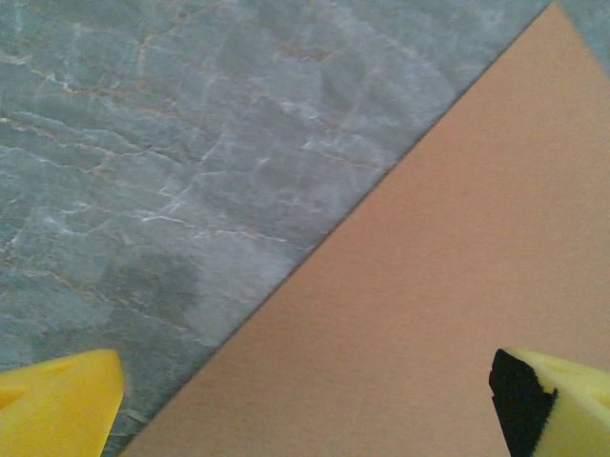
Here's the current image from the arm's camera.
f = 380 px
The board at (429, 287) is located 97 millimetres from the end effector's fingertips.
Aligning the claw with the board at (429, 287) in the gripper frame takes 57 millimetres to the right and 26 millimetres down.
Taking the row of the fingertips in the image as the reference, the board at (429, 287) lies above it.
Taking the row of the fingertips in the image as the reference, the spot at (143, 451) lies below it.
